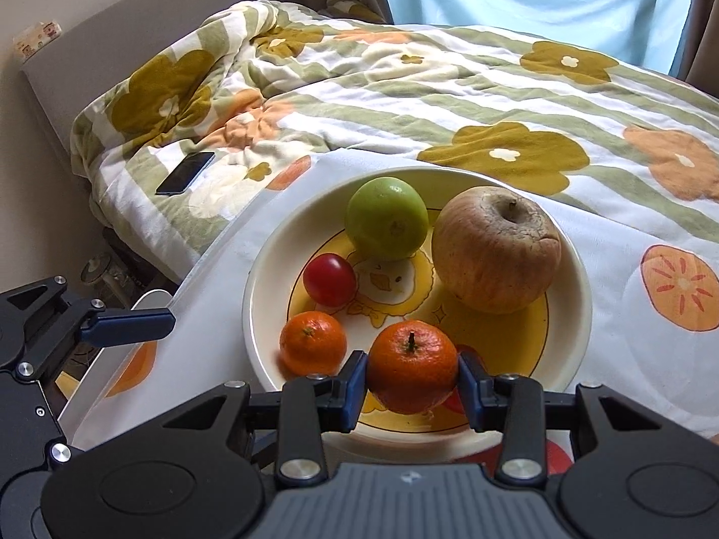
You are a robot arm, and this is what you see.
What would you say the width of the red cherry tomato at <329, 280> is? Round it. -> 0.03 metres
